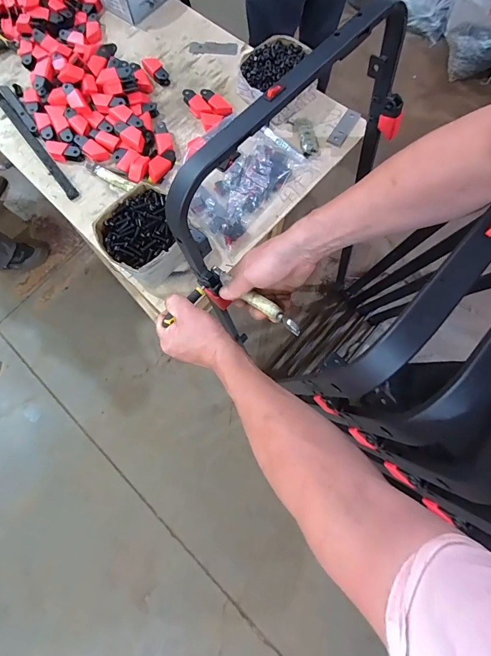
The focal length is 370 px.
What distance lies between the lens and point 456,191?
360 mm

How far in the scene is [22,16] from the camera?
28.58 inches

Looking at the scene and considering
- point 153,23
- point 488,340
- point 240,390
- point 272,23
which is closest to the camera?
point 488,340

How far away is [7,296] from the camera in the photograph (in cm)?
138.5

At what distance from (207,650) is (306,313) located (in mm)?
1041

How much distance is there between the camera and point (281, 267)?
45.9 centimetres

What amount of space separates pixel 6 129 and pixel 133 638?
4.788 ft

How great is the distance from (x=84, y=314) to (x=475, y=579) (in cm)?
130.5

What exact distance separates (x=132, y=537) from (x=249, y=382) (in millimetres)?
1072

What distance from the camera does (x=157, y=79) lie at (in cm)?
74.4

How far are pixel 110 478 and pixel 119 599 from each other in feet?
1.076

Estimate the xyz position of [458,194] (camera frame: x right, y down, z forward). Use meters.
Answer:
(0.211, -0.140, 0.363)

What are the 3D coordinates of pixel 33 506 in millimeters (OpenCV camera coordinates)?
(-700, 548, 1291)

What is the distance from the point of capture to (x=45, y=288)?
1416 millimetres

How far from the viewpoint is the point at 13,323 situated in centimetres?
138.0

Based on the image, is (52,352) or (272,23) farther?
(52,352)

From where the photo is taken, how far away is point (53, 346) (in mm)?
1368

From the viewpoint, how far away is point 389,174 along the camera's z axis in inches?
14.71

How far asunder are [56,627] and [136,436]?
0.548 metres

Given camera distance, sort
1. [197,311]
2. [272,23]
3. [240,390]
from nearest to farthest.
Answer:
[240,390] < [197,311] < [272,23]

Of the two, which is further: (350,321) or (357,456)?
(350,321)

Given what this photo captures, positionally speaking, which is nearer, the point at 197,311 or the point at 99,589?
the point at 197,311

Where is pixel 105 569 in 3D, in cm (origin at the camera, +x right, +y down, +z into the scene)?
(-44.5, 71.4, 128.6)
